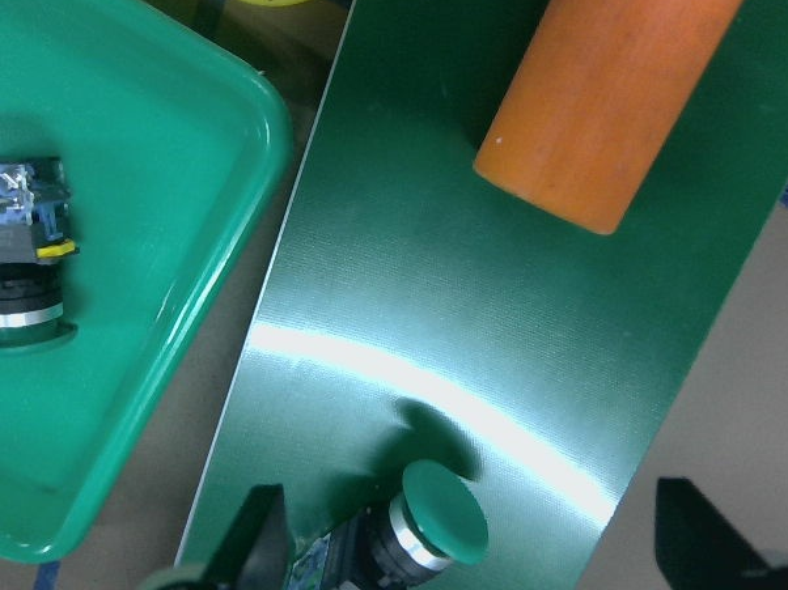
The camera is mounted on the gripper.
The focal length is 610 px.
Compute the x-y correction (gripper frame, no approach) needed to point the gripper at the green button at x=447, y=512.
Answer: 0.3 centimeters left, then 2.5 centimeters down
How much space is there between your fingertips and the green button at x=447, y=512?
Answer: 4.7 centimeters
